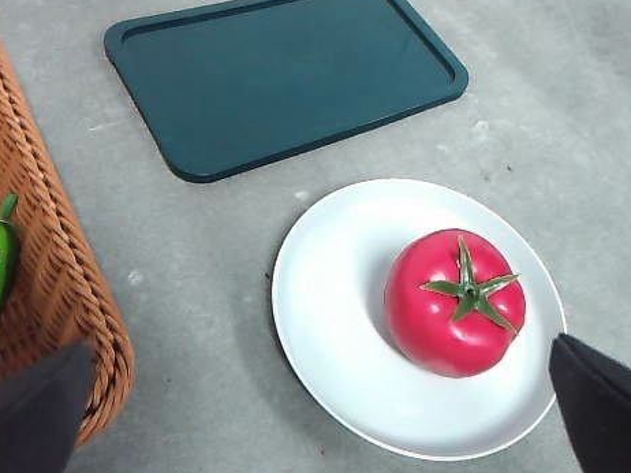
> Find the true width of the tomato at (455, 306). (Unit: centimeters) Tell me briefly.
Something like 7.6 centimeters.
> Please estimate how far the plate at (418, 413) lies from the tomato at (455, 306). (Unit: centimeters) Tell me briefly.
7.1 centimeters or so.
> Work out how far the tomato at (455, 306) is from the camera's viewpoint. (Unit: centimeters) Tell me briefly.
Roughly 33.2 centimeters from the viewpoint.
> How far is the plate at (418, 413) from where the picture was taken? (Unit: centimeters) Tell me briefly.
I'd say 35.7 centimeters.
